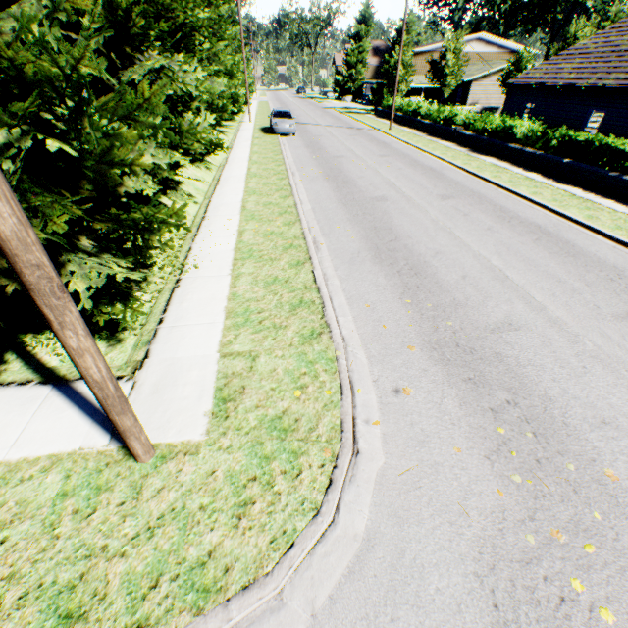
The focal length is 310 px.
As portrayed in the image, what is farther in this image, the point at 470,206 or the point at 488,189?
the point at 488,189

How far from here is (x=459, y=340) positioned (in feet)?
18.6

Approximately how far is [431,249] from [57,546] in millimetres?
8917

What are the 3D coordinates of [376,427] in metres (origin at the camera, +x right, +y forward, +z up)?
(0.84, 4.21, -1.52)

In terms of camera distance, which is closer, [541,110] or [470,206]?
[470,206]

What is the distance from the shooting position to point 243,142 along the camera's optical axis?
21562 mm

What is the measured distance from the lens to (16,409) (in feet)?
14.1

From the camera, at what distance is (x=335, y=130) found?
90.9 ft

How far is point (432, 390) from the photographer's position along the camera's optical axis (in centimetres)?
473

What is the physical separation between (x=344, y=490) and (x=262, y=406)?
1510 millimetres

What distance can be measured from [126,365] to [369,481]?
4.01 metres

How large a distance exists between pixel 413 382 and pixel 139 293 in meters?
5.71

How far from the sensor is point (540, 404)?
14.9 ft

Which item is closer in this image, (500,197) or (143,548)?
(143,548)

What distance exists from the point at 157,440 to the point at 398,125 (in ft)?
112

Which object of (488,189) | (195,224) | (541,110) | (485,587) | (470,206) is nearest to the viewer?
(485,587)

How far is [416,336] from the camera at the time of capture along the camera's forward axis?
5.74 metres

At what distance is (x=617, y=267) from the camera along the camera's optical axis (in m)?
7.89

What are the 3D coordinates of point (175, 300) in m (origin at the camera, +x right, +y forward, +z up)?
(-2.83, 6.41, 0.27)

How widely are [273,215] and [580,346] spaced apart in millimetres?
8621

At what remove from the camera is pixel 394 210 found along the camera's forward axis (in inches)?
437

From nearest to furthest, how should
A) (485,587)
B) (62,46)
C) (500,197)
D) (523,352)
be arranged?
(62,46) → (485,587) → (523,352) → (500,197)

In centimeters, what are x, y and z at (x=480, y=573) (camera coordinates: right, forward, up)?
(158, 298, -246)
